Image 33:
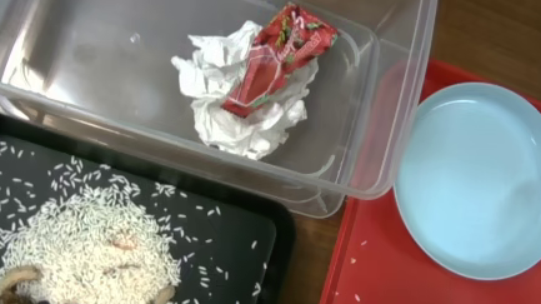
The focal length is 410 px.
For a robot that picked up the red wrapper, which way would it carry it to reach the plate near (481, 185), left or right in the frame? right
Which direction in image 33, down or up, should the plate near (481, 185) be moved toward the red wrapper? up
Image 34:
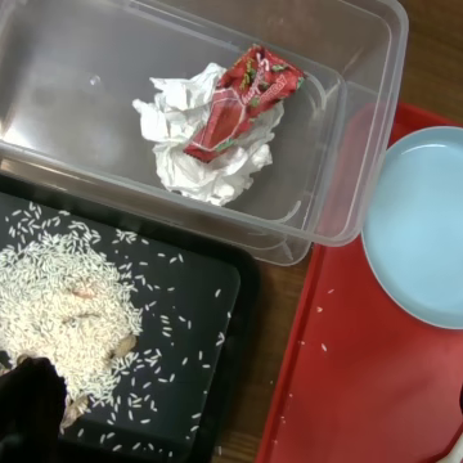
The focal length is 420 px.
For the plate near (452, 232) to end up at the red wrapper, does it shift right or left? left
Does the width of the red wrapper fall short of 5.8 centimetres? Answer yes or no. yes
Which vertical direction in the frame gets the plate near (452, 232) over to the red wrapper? up
